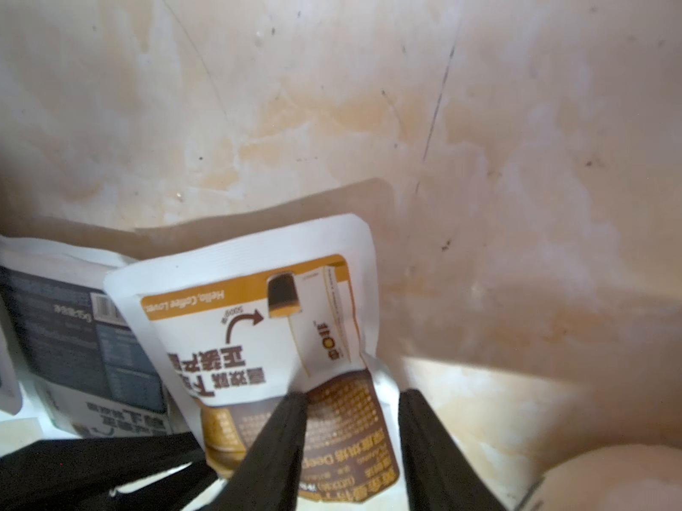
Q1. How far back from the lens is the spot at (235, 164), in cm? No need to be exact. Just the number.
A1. 10

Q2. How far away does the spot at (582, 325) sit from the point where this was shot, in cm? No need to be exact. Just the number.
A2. 9

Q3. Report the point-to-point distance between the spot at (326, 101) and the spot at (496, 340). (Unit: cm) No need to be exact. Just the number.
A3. 9

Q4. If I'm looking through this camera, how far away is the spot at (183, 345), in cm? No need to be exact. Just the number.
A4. 10

